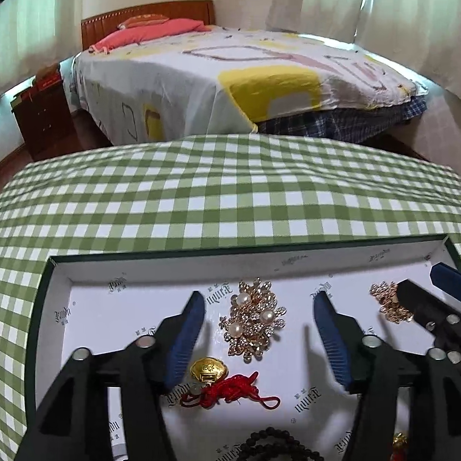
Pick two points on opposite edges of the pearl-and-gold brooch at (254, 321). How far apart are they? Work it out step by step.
Actual size ~ 3.3 cm
Edges: (230, 307), (274, 333)
Size in pixels = sqrt((274 - 230)**2 + (333 - 307)**2) = 51 px
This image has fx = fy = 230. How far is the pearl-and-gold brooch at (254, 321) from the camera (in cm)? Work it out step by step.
Distance = focal length * actual size / size in pixels = 230 * 3.3 / 51 = 14.9 cm
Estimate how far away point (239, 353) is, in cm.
13.0
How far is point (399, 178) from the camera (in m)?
0.304
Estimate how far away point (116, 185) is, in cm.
21.2
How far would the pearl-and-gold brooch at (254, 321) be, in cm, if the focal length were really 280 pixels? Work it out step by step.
Distance = focal length * actual size / size in pixels = 280 * 3.3 / 51 = 18.1 cm
